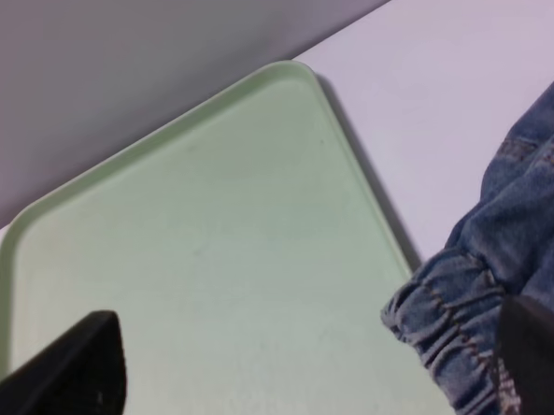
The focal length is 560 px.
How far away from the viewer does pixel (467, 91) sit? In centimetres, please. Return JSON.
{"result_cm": 34.7}
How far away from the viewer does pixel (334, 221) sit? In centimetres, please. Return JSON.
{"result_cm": 34.6}
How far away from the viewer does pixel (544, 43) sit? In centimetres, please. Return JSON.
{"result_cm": 34.2}
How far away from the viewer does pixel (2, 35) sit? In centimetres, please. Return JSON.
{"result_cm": 39.3}
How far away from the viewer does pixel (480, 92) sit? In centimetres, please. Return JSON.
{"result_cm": 34.2}
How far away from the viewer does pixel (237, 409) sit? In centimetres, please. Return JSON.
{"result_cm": 8.1}
